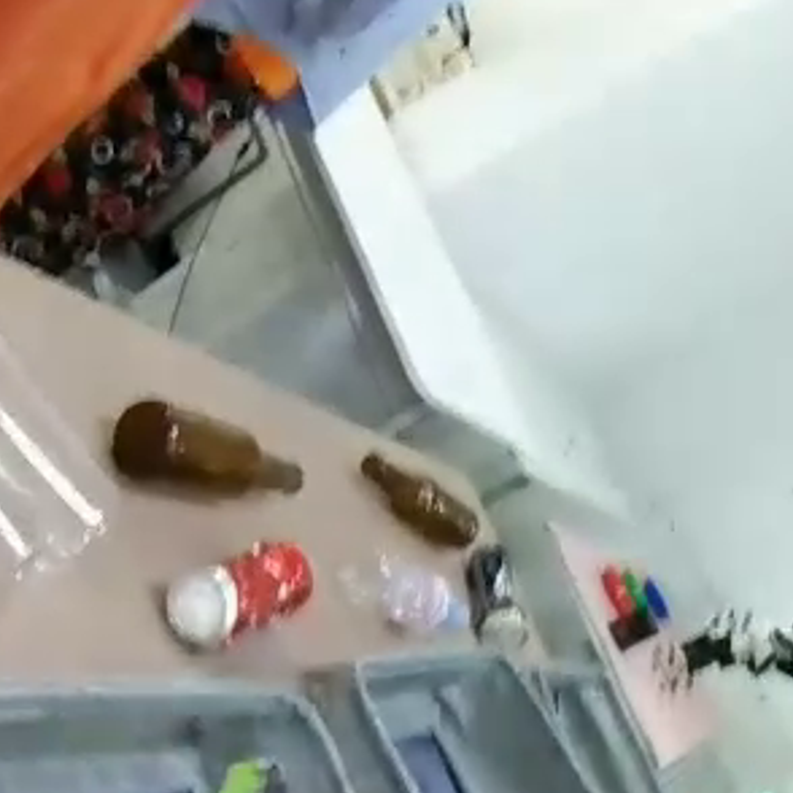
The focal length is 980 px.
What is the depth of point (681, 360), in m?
3.728
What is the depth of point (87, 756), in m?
0.446
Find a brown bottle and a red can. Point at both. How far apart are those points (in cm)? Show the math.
Brown bottle: at (160, 446), depth: about 60.3 cm
Red can: at (262, 583), depth: about 63.3 cm
Gap across the image: about 11.0 cm
Depth gap = 63.3 - 60.3 = 3.0 cm
Total distance = sqrt(gap across the image^2 + depth gap^2) = sqrt(11.0^2 + 3.0^2) = 11.4 cm
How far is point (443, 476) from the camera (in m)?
1.264
